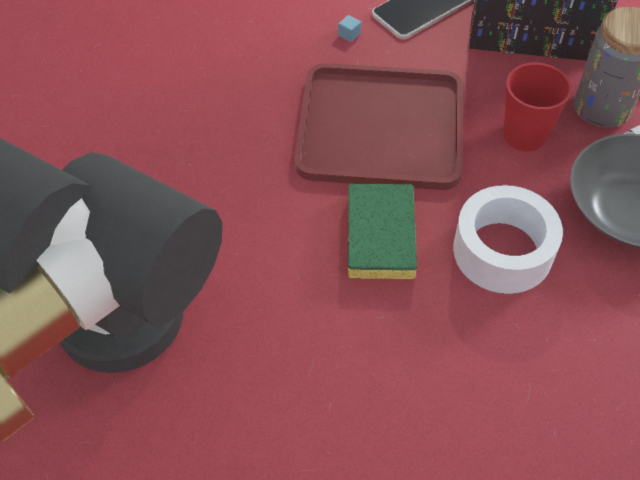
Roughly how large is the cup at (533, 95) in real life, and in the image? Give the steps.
Real size ≈ 10.2 cm
Edge pixels: (509, 144), (549, 65)
Size in the image = √((549 - 509)² + (144 - 65)²) = 89 px
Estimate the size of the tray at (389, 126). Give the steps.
Real size ≈ 19.6 cm
Edge pixels: (300, 121), (462, 131)
Size in the image = √((462 - 300)² + (131 - 121)²) = 162 px
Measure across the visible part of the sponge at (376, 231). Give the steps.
Real size ≈ 7.3 cm
Edge pixels: (348, 231), (415, 231)
Size in the image = 415 - 348 = 67 px
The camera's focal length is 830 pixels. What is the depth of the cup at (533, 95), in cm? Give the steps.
Distance from the camera = focal length × real size / size in the image = 830 × 10.2 / 89 = 95.1 cm
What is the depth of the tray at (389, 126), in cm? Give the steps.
Distance from the camera = focal length × real size / size in the image = 830 × 19.6 / 162 = 100.4 cm
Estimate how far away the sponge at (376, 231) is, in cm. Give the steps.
Distance from the camera = focal length × real size / size in the image = 830 × 7.3 / 67 = 90.4 cm
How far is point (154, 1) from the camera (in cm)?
116.1
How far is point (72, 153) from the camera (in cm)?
100.7
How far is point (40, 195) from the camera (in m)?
0.589
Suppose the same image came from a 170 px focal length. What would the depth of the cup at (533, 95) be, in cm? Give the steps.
Distance from the camera = focal length × real size / size in the image = 170 × 10.2 / 89 = 19.5 cm
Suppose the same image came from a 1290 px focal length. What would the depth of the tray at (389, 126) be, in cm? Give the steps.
Distance from the camera = focal length × real size / size in the image = 1290 × 19.6 / 162 = 156.1 cm
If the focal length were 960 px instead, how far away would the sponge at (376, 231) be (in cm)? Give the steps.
Distance from the camera = focal length × real size / size in the image = 960 × 7.3 / 67 = 104.6 cm
